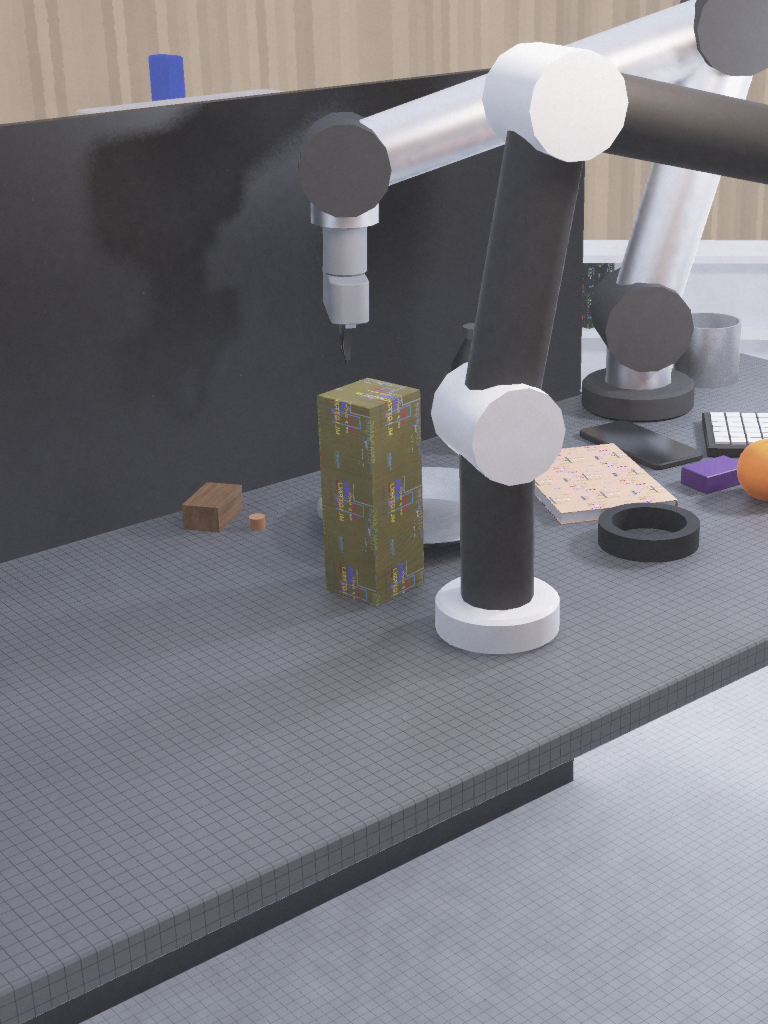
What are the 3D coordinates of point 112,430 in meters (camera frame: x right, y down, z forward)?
(-0.351, -0.105, 1.956)

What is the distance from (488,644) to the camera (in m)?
1.319

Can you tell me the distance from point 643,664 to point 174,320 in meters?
0.912

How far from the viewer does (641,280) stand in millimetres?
1873

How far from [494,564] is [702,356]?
815 millimetres

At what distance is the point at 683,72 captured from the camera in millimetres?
1787

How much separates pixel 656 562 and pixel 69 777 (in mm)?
635

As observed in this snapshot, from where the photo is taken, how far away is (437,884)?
248.0 centimetres

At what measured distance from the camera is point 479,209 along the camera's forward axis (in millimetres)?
2241

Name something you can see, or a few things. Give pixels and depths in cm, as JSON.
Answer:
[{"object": "block", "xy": [212, 507], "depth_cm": 160.2}, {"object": "book", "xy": [595, 484], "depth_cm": 167.2}]

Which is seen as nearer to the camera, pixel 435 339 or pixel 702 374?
pixel 702 374

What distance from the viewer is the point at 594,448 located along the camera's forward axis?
178.2cm

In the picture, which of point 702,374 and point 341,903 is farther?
point 341,903

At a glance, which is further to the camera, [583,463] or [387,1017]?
[387,1017]

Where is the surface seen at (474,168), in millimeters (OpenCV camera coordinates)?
(132, -502, 2213)

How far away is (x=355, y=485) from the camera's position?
1395 mm

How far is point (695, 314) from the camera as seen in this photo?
2079mm

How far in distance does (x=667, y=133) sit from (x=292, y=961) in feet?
4.972
